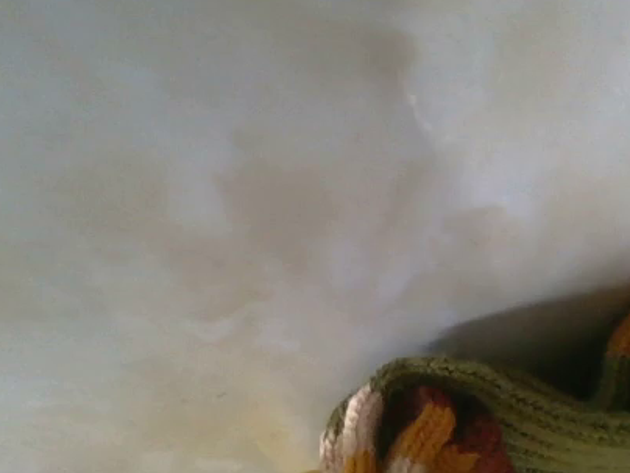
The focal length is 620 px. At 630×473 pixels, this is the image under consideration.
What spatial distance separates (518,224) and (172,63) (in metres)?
0.043

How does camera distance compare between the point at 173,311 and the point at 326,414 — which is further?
the point at 326,414

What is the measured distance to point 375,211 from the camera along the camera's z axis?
66 millimetres

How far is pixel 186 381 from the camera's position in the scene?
0.261 ft

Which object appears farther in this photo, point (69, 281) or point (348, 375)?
point (348, 375)

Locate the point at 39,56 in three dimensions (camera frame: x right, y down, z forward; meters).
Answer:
(-0.020, -0.013, 0.048)

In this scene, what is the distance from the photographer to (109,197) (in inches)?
2.29

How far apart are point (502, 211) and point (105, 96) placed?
0.143 feet

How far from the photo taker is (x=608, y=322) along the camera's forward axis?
0.093 m

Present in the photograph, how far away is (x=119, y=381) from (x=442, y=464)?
1.68 inches

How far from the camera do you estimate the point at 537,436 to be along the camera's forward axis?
0.085m

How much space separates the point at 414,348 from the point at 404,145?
3.6 cm

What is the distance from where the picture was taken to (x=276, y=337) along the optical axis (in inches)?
3.05

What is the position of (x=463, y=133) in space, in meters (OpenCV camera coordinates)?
(0.015, -0.010, 0.061)

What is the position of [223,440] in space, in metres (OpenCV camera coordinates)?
(-0.014, 0.031, 0.092)

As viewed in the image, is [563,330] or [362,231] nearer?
[362,231]

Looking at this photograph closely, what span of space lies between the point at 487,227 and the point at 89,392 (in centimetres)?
5.3

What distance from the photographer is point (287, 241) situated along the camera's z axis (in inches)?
2.62

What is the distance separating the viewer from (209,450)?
9.3cm

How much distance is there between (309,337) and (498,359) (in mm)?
33

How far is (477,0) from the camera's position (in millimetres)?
52
